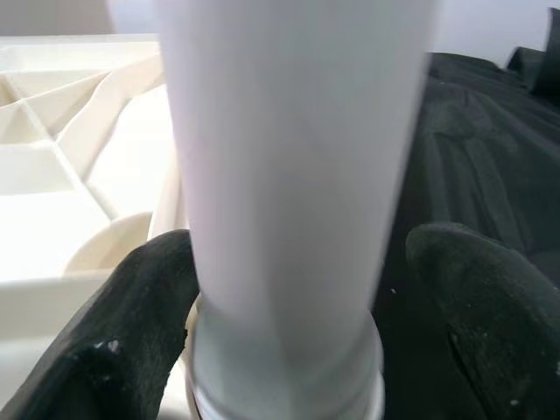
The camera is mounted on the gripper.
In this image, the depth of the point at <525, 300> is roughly 6.1 cm.
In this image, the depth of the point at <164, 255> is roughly 7.6 cm.
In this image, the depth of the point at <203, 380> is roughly 8.1 cm.
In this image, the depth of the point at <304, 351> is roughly 6.9 cm.
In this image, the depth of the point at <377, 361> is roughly 8.9 cm.
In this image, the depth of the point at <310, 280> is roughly 6.1 cm.
